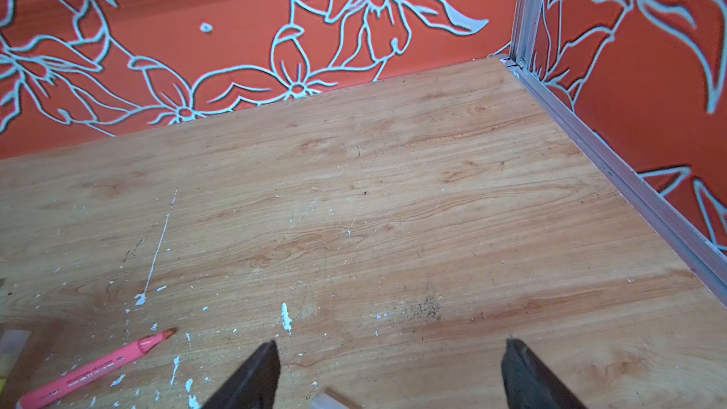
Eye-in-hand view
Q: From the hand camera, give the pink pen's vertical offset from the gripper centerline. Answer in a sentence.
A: You need 18.3 cm down.
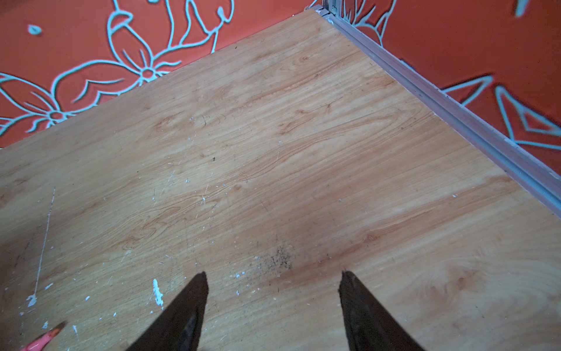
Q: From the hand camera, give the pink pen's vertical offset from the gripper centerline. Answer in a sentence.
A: You need 15.5 cm down.
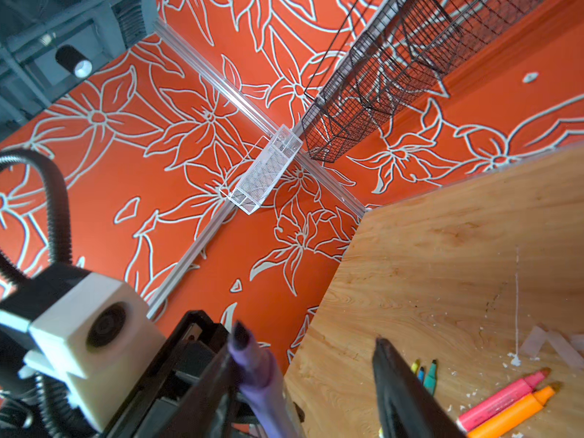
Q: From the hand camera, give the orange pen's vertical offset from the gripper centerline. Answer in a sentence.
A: You need 21.6 cm down.
